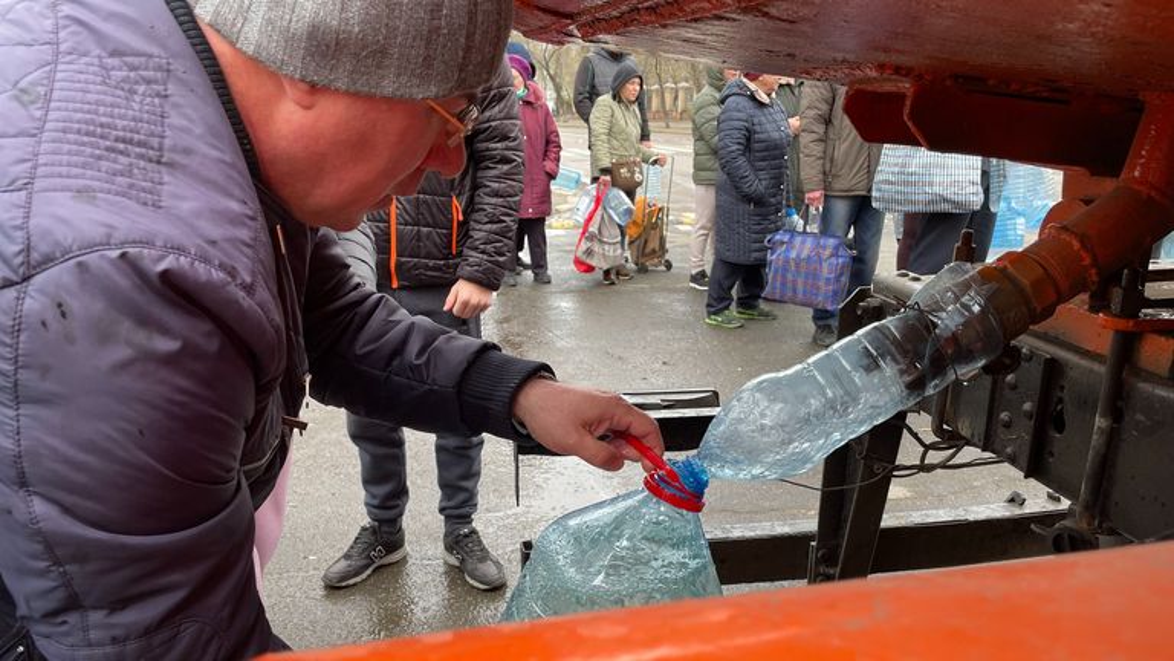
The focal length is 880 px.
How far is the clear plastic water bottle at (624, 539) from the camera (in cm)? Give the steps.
Endpoints: (501, 616), (721, 587)
Physical span ≈ 39.4 cm
Span in pixels = √((721 − 501)² + (616 − 587)²) = 222 px
Distance from the camera = focal length × physical span / span in pixels = 880 × 39.4 / 222 = 156.2 cm
